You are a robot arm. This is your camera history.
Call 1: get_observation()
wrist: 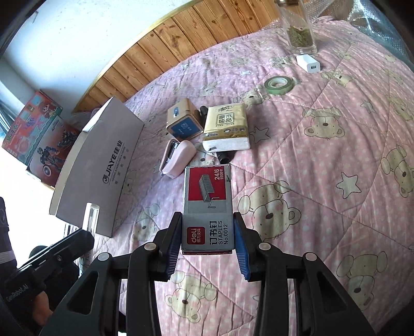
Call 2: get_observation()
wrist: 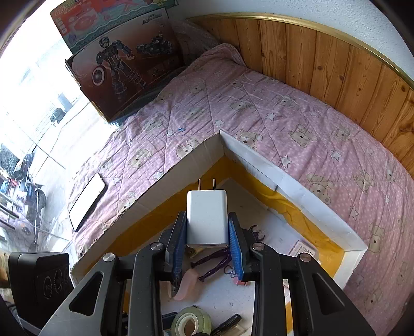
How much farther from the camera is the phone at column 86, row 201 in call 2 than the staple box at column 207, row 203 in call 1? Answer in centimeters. 22.7
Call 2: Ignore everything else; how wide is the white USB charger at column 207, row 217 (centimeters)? 3.1
